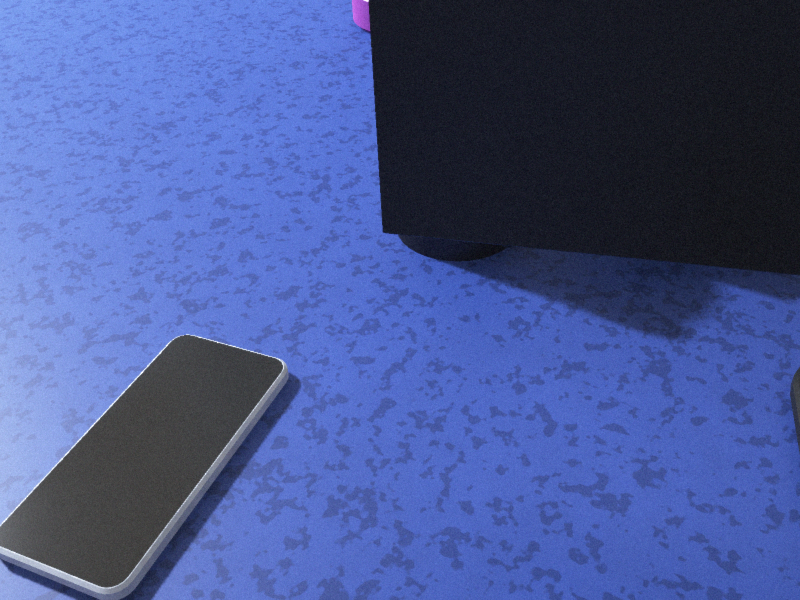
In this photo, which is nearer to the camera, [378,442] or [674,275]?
[378,442]

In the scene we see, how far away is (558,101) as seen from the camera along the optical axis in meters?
0.279

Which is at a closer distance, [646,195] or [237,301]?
[646,195]

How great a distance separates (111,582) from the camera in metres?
0.339

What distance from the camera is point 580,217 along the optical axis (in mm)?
304

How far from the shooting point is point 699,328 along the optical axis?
455 mm

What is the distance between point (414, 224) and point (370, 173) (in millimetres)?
279

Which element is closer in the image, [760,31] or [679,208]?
[760,31]

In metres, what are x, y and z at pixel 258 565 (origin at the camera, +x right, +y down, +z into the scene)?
(-0.058, 0.109, 0.352)

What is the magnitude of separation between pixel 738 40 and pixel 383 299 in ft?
0.876

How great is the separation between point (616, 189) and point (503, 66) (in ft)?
0.191

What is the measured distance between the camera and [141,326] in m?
0.474

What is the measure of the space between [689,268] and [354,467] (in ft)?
0.774

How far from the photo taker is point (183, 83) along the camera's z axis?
0.721 m

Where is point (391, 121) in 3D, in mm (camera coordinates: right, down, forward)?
(-3, -62, 297)

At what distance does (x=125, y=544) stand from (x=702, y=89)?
0.279 metres

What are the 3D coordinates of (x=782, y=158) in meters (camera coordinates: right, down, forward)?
(0.122, -0.045, 0.273)

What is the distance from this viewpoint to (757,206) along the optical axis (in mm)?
286

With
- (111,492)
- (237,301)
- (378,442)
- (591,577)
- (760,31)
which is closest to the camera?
(760,31)

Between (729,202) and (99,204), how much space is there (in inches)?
16.79

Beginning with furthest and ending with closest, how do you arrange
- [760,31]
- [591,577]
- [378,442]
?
[378,442] → [591,577] → [760,31]

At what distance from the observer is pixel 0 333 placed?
47.4 cm

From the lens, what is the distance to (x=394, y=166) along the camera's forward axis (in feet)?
1.013
